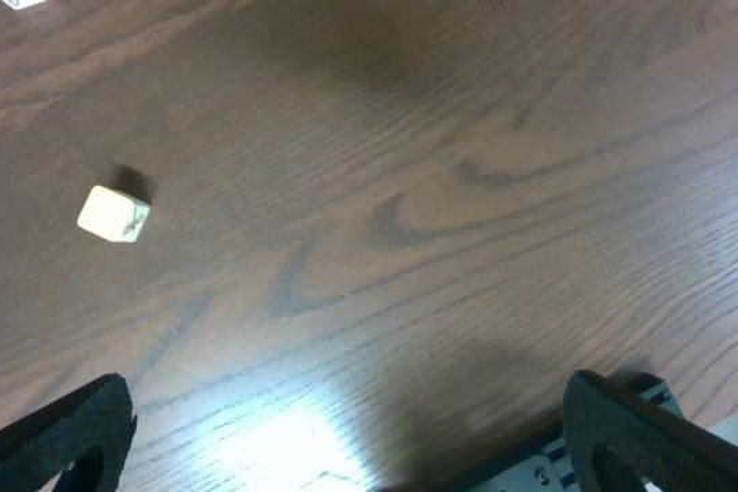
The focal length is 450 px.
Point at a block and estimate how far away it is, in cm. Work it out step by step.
Position in the image: (115, 212)
Endpoints: (103, 236), (123, 193)
Size in the image = √((123 − 103)² + (236 − 193)²) = 47 px
Real size ≈ 3.2 cm
Depth = focal length × real size / size in the image = 450 × 3.2 / 47 = 30.6 cm
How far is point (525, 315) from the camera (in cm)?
33.3
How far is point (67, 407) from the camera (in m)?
0.077
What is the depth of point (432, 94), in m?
0.333
